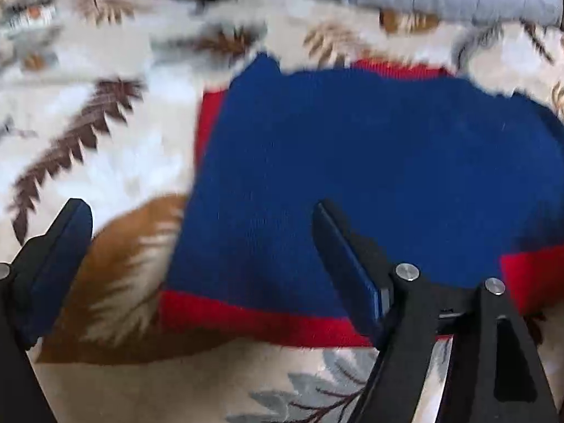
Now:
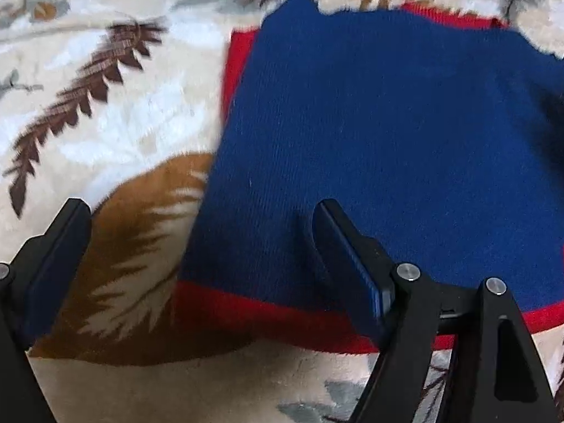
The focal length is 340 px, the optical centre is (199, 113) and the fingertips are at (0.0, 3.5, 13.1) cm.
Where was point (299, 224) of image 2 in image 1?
[268, 247]
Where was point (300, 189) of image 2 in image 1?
[267, 220]
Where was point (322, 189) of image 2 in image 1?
[286, 220]
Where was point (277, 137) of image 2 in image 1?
[241, 181]
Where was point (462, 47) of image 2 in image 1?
[412, 95]
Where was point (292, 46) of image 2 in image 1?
[257, 101]
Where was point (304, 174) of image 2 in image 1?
[270, 208]
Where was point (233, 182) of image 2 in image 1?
[208, 214]
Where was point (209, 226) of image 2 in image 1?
[189, 249]
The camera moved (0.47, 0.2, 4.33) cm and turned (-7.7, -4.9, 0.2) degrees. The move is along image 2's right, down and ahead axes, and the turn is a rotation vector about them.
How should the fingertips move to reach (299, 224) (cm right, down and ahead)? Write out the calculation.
Same point in image 1: (268, 247)
Lens distortion: too large to triangulate
Estimated depth ≈ 13.4 cm
Right of the camera ≈ 4.2 cm
Down from the camera ≈ 4.7 cm
Offset = (right, down, depth) - fingertips = (4.2, 4.7, 13.4) - (0.0, 3.5, 13.1) = (4.2, 1.2, 0.3) cm
Is that point where the fingertips would close? maybe
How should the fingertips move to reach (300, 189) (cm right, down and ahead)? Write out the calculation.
Same point in image 1: (267, 220)
Lens distortion: too large to triangulate
Estimated depth ≈ 14.6 cm
Right of the camera ≈ 4.5 cm
Down from the camera ≈ 3.4 cm
Offset = (right, down, depth) - fingertips = (4.5, 3.4, 14.6) - (0.0, 3.5, 13.1) = (4.5, -0.1, 1.5) cm
Is that point where the fingertips would close? maybe
